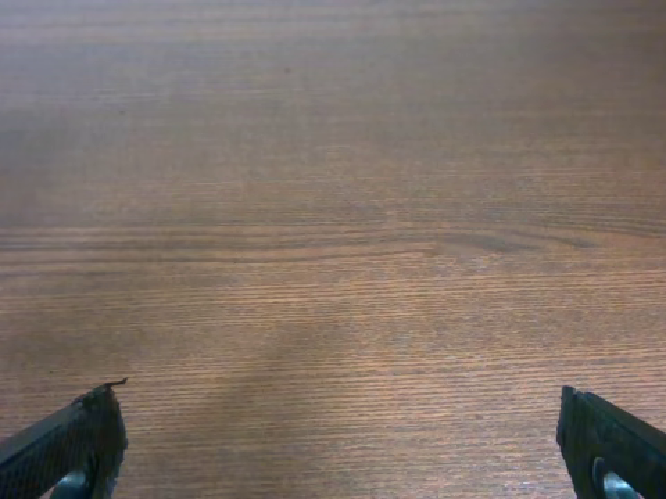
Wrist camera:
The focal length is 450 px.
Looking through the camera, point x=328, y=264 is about 26.3 cm away.
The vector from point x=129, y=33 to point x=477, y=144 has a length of 34.9 cm.
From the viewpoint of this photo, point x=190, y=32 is 43.9 cm away.
